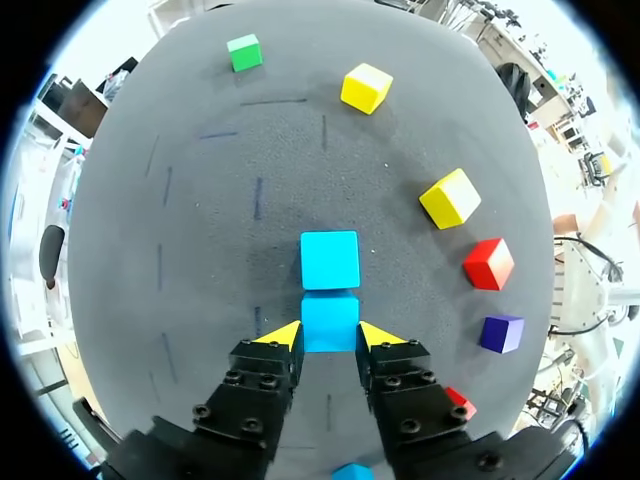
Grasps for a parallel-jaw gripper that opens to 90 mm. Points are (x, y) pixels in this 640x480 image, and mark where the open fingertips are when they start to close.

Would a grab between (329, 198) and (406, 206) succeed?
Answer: No

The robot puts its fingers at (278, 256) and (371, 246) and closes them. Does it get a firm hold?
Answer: Yes

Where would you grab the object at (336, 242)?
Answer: [[283, 262], [366, 258]]

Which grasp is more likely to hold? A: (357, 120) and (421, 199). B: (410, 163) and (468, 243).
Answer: B

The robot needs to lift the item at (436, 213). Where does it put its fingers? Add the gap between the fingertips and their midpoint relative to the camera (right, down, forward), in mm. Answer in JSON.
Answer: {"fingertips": [[418, 161], [464, 245]], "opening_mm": 76, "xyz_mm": [89, -32, 144]}

